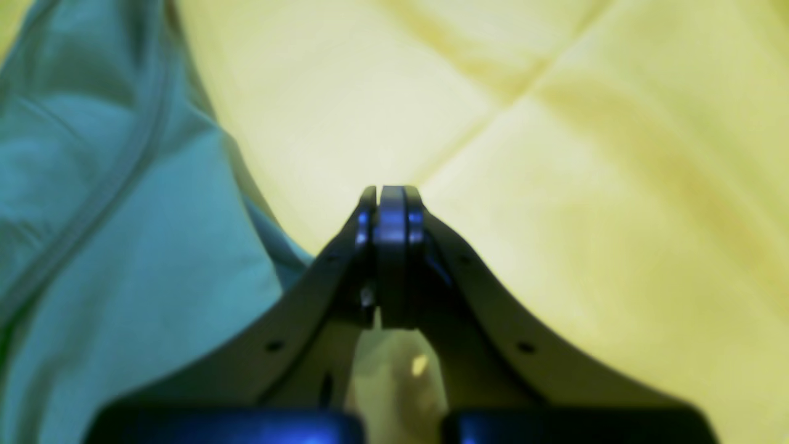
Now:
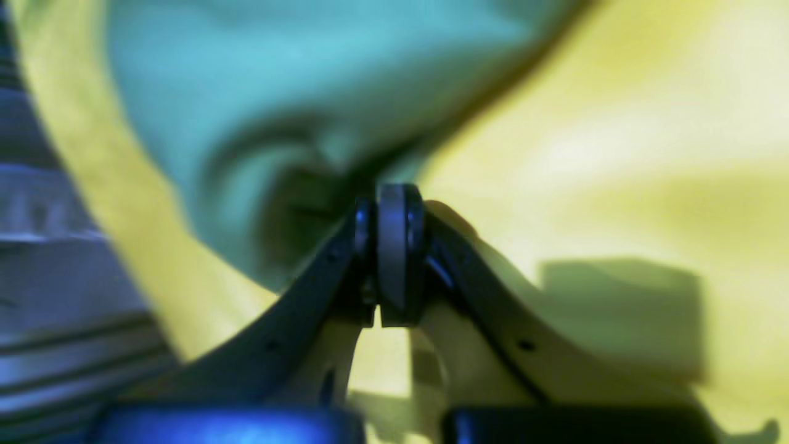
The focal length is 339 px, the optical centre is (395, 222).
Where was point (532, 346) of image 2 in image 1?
on the gripper
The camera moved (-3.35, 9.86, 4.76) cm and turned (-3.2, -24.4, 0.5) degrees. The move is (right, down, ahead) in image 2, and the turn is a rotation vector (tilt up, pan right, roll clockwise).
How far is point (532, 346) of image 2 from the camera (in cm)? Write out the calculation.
In image 1: it moves with the camera, so can't triangulate
Depth ≈ 5.8 cm
